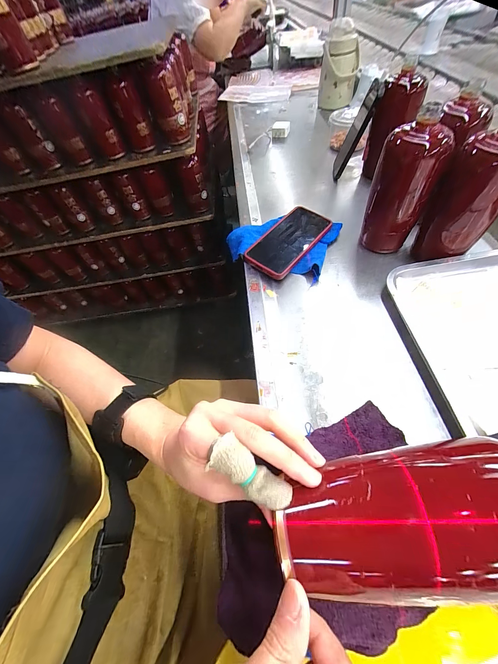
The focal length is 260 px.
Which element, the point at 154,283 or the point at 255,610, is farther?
the point at 154,283

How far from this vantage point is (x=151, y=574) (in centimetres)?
28.7

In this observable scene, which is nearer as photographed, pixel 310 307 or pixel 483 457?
pixel 483 457

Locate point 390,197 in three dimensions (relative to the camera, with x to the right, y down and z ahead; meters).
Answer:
(0.221, -0.211, 0.408)

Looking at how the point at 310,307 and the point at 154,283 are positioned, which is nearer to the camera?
the point at 310,307

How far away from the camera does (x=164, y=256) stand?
1074mm

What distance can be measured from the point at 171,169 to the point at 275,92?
0.642 m

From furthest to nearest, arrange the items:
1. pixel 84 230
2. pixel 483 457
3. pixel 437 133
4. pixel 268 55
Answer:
pixel 268 55
pixel 84 230
pixel 437 133
pixel 483 457

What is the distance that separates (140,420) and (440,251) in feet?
1.607

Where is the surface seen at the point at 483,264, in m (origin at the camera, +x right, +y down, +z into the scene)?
(0.348, -0.101, 0.389)

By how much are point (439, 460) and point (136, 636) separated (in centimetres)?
34.8

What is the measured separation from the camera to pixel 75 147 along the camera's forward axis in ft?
2.474

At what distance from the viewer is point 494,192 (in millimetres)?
336

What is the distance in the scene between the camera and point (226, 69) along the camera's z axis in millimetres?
1281

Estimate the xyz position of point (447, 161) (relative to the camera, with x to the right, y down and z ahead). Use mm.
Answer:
(256, -221, 338)

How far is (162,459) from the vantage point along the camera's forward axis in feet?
0.819

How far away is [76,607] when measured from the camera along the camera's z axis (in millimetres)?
227

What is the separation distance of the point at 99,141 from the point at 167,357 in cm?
85.4

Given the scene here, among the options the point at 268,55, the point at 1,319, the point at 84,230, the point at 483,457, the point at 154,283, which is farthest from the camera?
the point at 268,55

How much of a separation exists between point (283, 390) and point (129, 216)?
0.913 m

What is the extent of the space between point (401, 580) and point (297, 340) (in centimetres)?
25.4

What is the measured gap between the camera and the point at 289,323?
15.16 inches

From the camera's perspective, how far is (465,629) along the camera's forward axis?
0.201 meters
